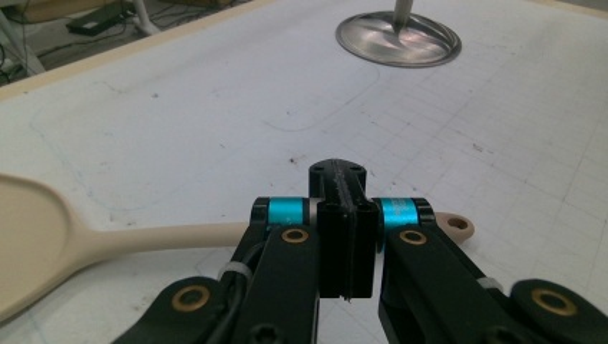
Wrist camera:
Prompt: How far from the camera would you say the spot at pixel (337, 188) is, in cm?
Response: about 8.3 centimetres

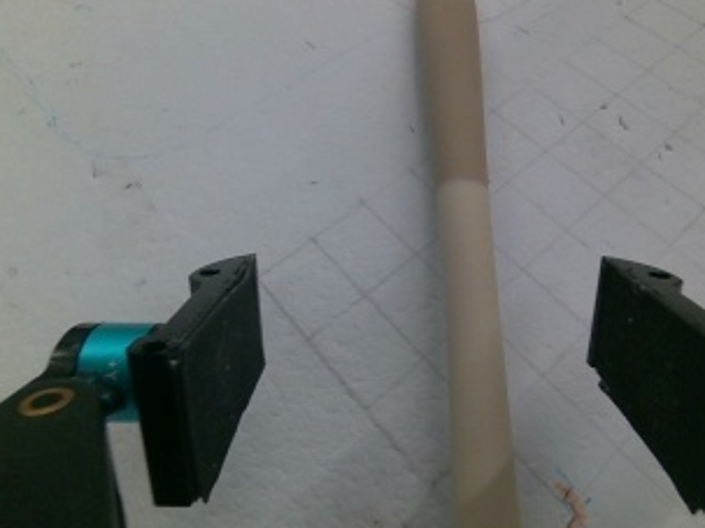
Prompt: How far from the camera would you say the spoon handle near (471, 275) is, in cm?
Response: about 13.8 centimetres

